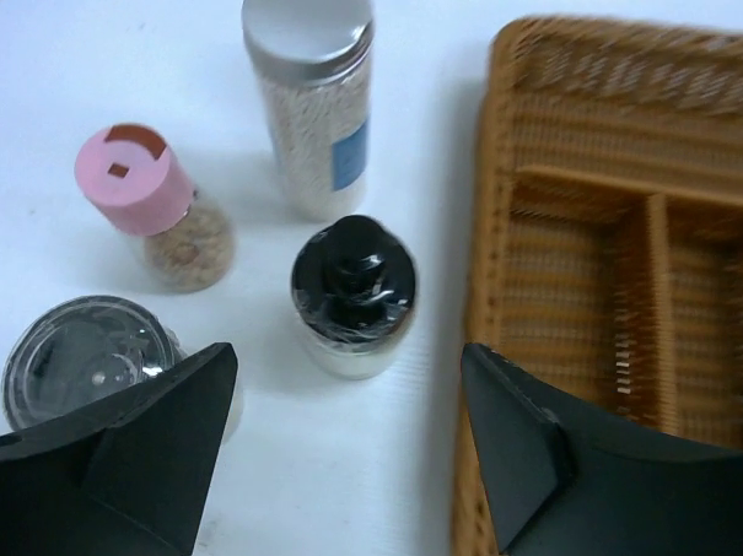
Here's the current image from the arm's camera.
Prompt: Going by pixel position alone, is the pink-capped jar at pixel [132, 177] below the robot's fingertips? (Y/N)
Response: N

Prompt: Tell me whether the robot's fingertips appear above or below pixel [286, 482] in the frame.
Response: Above

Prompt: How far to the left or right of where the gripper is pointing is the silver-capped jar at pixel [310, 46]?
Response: Left by 0.017 m

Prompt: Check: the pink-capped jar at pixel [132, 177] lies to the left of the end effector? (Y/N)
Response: Y

